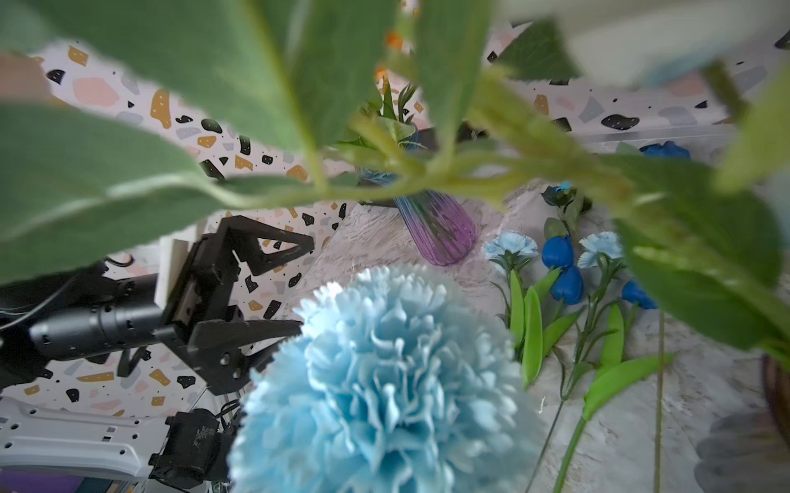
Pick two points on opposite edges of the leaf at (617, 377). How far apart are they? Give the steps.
True span ≈ 7.2 cm
Opposite edges: (585, 401), (648, 356)
Span in pixels = √((648 − 585)² + (401 − 356)²) = 77 px
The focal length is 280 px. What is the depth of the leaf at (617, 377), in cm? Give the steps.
Distance = focal length × true span ÷ span in pixels = 280 × 7.2 ÷ 77 = 26.2 cm
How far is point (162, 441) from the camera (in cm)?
40.1
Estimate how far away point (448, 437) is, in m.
0.066
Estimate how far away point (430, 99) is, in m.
0.065
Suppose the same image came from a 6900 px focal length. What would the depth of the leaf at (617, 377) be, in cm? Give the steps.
Distance = focal length × true span ÷ span in pixels = 6900 × 7.2 ÷ 77 = 645.2 cm
